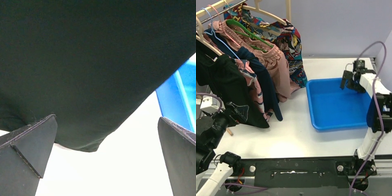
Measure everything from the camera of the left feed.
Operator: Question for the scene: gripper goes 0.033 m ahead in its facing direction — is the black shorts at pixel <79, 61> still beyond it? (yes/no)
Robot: yes
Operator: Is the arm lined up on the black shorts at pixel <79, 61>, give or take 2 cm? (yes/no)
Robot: no
